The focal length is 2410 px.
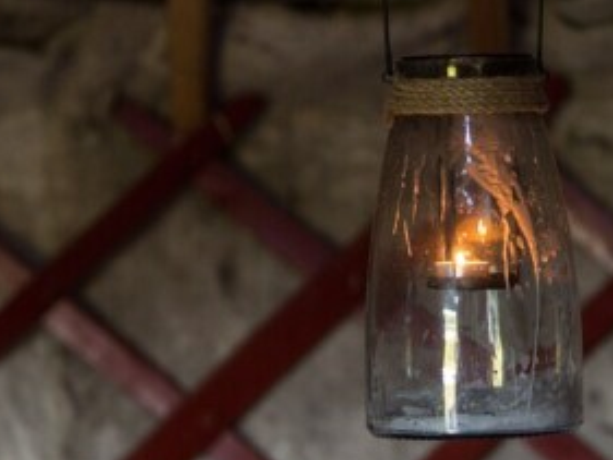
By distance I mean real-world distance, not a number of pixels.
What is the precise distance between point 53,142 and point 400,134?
102 centimetres

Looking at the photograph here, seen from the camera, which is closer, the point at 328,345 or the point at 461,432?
the point at 461,432

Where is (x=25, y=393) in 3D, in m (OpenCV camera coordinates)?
(-0.29, 0.17, 2.48)

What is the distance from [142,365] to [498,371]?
3.22 feet

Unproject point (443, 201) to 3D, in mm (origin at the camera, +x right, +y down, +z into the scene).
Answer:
(86, -18, 1508)

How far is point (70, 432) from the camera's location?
2.47 metres

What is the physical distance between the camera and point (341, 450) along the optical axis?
2444mm

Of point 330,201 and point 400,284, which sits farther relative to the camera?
point 330,201

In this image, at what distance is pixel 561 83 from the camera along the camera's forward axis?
8.00 feet

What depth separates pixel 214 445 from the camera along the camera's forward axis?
2439 millimetres

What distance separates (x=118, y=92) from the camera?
249 centimetres

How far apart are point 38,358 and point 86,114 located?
0.84 ft

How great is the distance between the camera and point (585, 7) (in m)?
2.44

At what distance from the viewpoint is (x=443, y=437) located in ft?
5.05

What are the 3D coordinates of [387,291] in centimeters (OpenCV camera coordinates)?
(5, 4, 154)

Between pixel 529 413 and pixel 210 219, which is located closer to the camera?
pixel 529 413

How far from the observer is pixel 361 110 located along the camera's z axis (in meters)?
2.48

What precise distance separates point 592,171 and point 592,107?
0.22 ft

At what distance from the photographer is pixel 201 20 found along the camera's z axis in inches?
95.0

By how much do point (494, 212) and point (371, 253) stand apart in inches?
4.0

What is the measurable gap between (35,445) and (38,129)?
325mm
